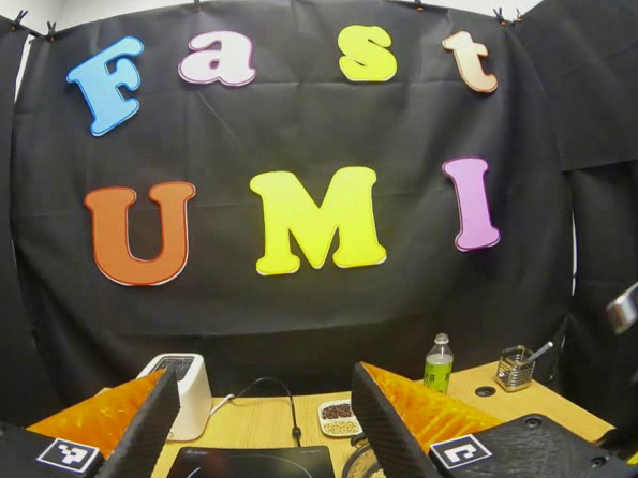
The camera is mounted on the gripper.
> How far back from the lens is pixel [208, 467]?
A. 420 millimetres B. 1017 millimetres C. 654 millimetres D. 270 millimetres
A.
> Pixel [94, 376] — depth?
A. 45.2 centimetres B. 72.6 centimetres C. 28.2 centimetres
B.
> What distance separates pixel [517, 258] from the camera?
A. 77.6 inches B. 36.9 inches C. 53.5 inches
B.
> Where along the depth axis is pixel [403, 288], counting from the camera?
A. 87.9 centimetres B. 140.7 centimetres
A.
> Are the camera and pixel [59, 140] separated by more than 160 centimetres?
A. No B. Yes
A.
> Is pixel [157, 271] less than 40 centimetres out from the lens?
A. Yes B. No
B.
